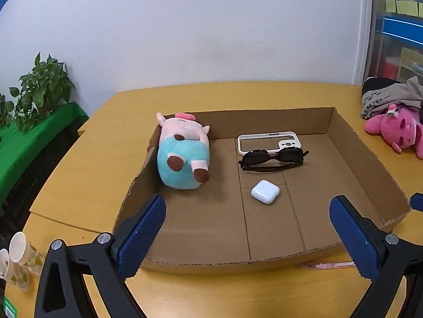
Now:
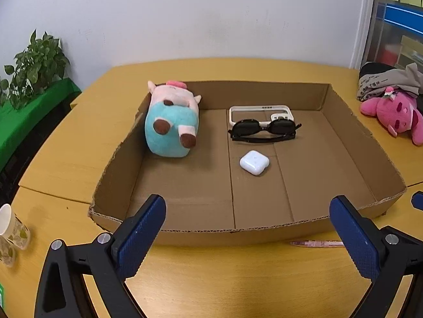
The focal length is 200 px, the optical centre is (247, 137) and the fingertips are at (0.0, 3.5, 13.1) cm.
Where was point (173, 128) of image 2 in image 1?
[186, 163]
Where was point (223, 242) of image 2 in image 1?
[239, 270]
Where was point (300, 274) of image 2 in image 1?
[313, 294]
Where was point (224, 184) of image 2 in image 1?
[237, 215]
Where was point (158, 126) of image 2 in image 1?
[171, 162]
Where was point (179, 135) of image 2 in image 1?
[193, 170]
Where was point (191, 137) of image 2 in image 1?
[204, 172]
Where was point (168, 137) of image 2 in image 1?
[182, 172]
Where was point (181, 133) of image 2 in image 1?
[194, 168]
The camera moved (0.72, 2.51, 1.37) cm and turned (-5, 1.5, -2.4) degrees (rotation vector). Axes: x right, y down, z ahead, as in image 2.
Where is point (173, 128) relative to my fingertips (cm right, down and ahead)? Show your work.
Same point in image 1: (186, 163)
Lens distortion: too large to triangulate
Depth by eye ~ 29.8 cm
Right of the camera ~ -11.7 cm
Down from the camera ~ -1.6 cm
From the fingertips = (right, down, depth) - fingertips = (-11.7, -1.6, 29.8) - (0.0, 3.5, 13.1) = (-11.7, -5.1, 16.7) cm
Would closing now pinch that exact spot? no
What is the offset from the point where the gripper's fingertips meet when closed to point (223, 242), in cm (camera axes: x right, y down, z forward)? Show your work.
Same point in image 1: (239, 270)
Lens distortion: too large to triangulate
Depth by eye ~ 21.5 cm
Right of the camera ~ -2.9 cm
Down from the camera ~ 12.5 cm
From the fingertips = (right, down, depth) - fingertips = (-2.9, 12.5, 21.5) - (0.0, 3.5, 13.1) = (-2.9, 9.0, 8.4) cm
Would closing now pinch that exact spot? no
